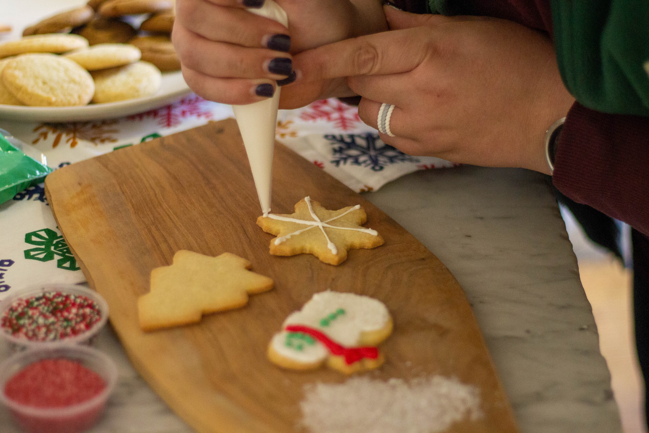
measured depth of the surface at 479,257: 50.6 cm
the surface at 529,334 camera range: 44.5 cm
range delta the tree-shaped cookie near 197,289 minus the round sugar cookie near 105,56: -22.2 cm
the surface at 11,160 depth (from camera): 55.5 cm
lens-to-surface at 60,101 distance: 62.5 cm
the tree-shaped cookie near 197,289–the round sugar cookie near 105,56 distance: 30.9 cm
